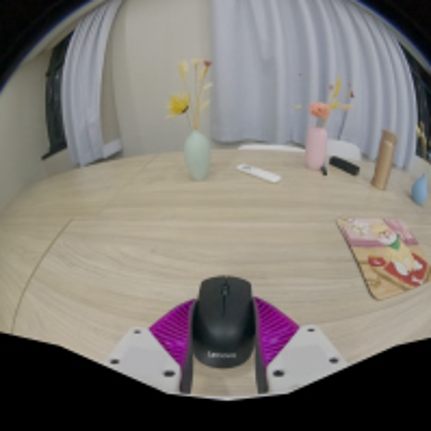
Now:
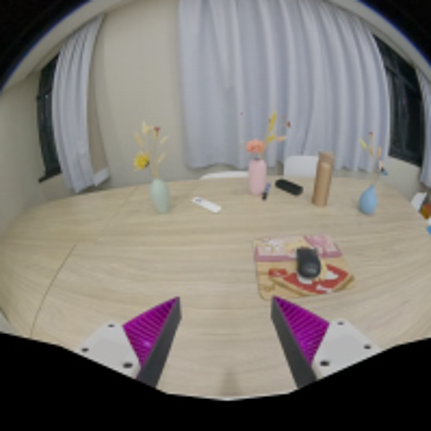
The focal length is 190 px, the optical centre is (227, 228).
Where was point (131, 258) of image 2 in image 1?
[155, 239]
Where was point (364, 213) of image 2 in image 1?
[417, 203]
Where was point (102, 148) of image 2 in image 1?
[115, 118]
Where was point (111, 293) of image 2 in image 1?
[121, 298]
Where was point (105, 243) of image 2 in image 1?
[113, 217]
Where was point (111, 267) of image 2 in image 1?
[122, 252]
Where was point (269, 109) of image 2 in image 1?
[310, 86]
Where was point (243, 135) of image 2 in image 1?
[283, 109]
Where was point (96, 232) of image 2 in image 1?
[101, 204]
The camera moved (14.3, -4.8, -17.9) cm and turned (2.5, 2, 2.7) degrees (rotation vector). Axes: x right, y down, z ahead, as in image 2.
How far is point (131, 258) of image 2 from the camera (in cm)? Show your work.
Same point in image 1: (155, 239)
Lens distortion: too large to triangulate
Depth by eye ≈ 50.0 cm
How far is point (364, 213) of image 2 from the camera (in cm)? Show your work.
Same point in image 1: (417, 203)
Lens distortion: too large to triangulate
Depth by eye ≈ 62.6 cm
